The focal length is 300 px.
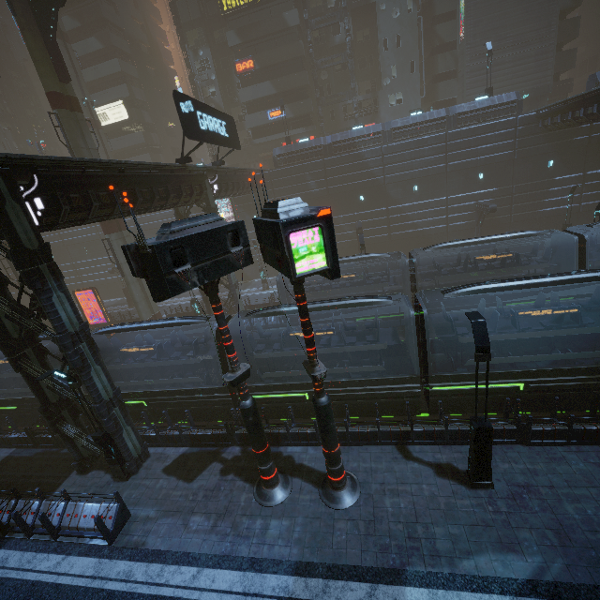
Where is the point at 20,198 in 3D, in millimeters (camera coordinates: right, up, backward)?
(-8884, 3229, -9523)

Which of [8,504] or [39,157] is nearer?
[39,157]

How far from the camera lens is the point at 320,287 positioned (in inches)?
754

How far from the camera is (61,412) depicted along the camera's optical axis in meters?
12.4

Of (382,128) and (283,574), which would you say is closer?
(283,574)

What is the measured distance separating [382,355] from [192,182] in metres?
15.6

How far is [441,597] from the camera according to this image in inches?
288

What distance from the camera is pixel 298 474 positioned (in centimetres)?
1116

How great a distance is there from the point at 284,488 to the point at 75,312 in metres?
9.78

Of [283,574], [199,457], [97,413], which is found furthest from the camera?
[199,457]

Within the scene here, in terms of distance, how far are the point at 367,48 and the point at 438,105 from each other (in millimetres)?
12425

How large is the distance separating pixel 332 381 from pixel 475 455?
544 centimetres

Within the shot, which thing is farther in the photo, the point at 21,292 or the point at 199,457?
the point at 199,457

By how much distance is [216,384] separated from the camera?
50.1 ft

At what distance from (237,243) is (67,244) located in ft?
145

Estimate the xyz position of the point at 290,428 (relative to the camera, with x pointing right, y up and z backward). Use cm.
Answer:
(-41, -532, -1238)

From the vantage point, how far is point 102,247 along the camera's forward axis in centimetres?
3997

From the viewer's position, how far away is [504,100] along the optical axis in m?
27.6

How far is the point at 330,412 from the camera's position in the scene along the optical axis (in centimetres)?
898

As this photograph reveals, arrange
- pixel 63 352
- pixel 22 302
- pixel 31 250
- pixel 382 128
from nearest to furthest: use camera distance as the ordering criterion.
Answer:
pixel 31 250 → pixel 63 352 → pixel 382 128 → pixel 22 302

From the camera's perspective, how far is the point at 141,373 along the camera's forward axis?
58.2 ft

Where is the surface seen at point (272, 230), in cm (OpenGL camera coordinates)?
(-60, 151, -650)

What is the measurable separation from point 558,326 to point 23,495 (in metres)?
22.3
